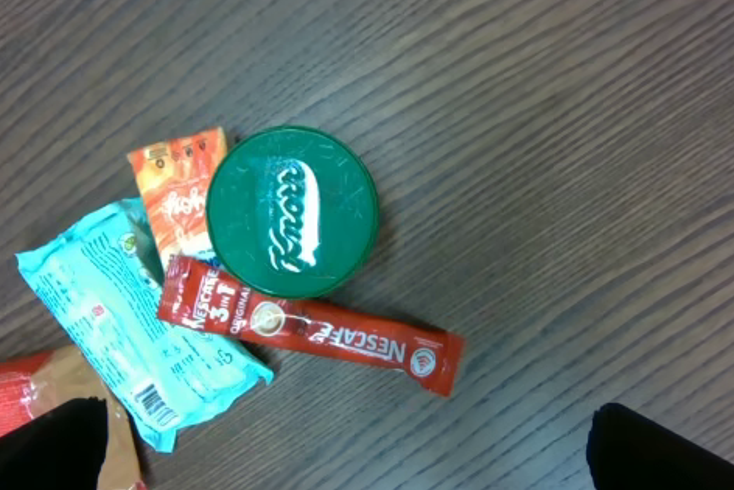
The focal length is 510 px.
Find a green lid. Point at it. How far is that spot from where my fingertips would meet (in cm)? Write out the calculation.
Where the fingertips would meet: at (349, 427), depth ≈ 9.5 cm
Green lid: at (294, 199), depth ≈ 19.0 cm
Forward = object depth - fingertip depth = 19.0 - 9.5 = 9.5 cm
Right of the fingertips ≈ -2.1 cm
Down from the fingertips ≈ -5.1 cm
Total distance = sqrt(forward^2 + right^2 + down^2) = sqrt(9.5^2 + (-2.1)^2 + (-5.1)^2) = 11.0 cm
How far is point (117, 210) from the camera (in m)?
0.26
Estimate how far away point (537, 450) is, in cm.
27.6
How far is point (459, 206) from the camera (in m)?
0.27
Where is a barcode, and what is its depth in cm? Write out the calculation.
Pixel: (162, 414)
Edges: (143, 390), (167, 422)
Apparent span = sqrt((167 - 143)^2 + (422 - 390)^2) = 40 px
True span ≈ 2.1 cm
Depth = focal length * true span / apparent span = 510 * 2.1 / 40 = 26.8 cm
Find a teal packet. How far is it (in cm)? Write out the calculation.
Pixel: (176, 371)
Edges: (74, 226), (215, 415)
Apparent span = sqrt((215 - 74)^2 + (415 - 226)^2) = 236 px
True span ≈ 12.3 cm
Depth = focal length * true span / apparent span = 510 * 12.3 / 236 = 26.6 cm
